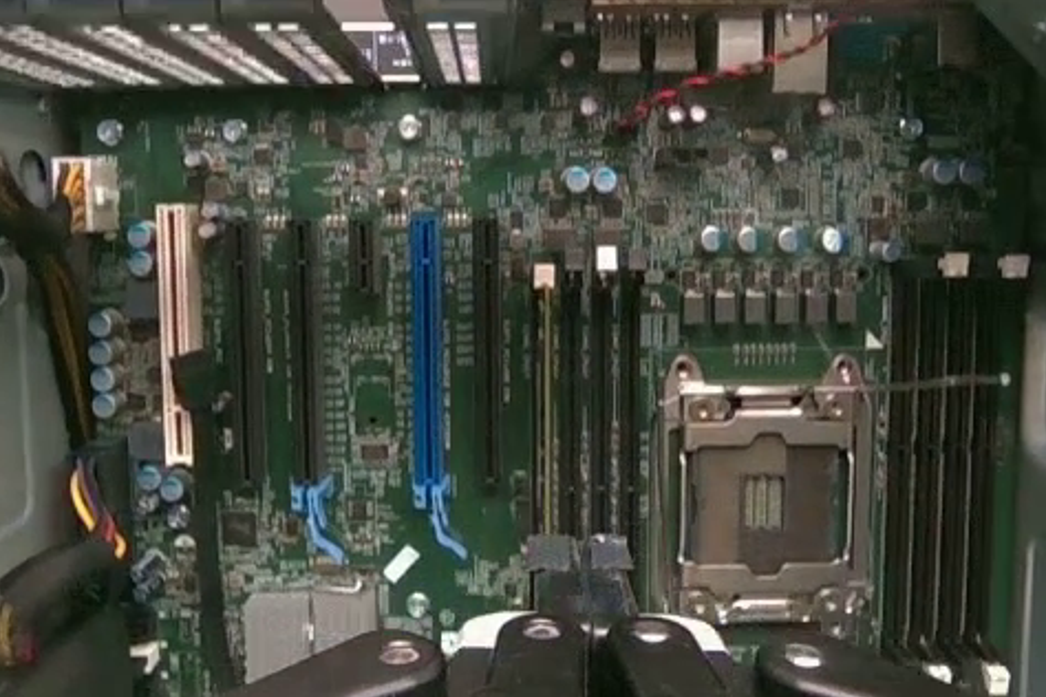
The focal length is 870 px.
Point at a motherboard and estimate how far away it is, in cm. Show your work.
Location: (680, 349)
Edges: (96, 400), (1005, 331)
Apparent size = √((1005 - 96)² + (400 - 331)²) = 912 px
True size ≈ 31.2 cm
Distance from the camera = focal length × true size / apparent size = 870 × 31.2 / 912 = 29.8 cm
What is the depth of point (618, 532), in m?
0.30
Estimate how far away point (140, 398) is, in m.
0.30
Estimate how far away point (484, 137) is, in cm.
29.4
